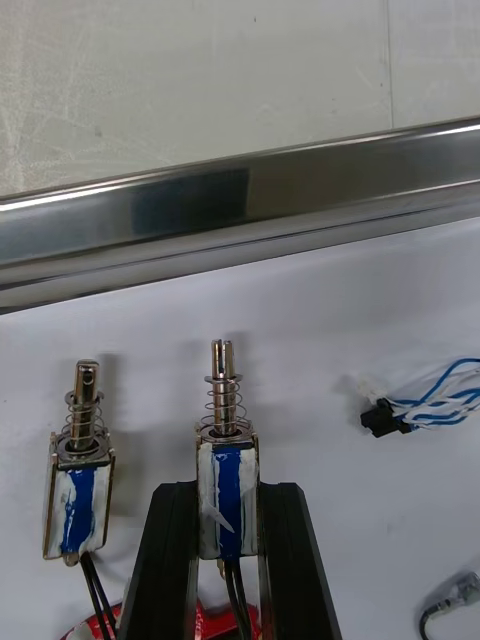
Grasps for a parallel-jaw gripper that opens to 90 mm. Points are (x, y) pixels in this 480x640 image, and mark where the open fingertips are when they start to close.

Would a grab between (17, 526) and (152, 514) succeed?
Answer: Yes

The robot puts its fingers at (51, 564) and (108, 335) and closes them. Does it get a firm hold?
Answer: Yes

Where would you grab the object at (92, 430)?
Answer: [[10, 456], [159, 461]]

